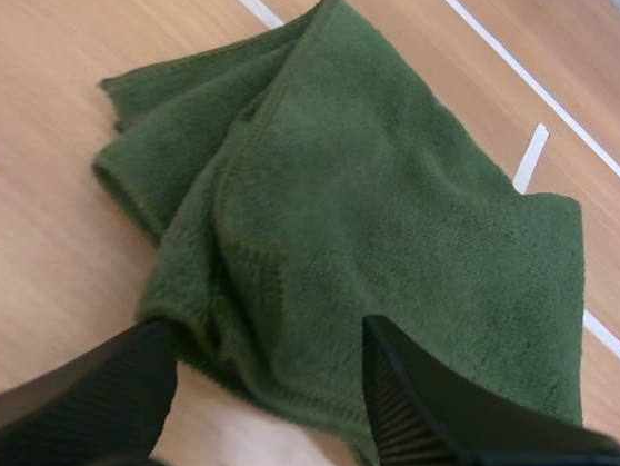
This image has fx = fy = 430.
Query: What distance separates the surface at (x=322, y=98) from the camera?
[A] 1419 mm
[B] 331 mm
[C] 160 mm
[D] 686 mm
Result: C
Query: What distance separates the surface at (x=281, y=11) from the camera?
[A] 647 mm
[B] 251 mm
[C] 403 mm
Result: B
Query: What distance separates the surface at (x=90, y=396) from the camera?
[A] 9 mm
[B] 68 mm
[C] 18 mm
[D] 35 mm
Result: B
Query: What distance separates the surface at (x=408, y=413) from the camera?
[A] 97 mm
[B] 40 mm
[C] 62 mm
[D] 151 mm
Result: C
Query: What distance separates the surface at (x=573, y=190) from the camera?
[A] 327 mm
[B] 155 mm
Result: A
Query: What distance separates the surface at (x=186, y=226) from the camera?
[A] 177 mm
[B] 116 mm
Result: B
